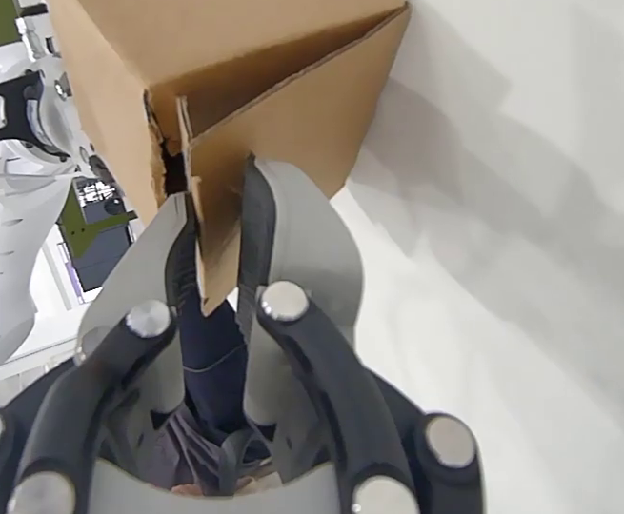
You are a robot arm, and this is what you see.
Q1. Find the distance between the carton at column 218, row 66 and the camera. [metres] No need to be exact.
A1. 0.10 m.

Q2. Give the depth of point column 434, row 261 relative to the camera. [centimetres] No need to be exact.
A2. 17 cm.

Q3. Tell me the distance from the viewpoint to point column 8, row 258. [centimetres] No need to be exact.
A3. 39 cm.

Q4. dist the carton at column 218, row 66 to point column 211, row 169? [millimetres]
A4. 25 mm.

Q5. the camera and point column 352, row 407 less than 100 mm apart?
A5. Yep.

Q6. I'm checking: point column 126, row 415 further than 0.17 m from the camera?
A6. Nope.

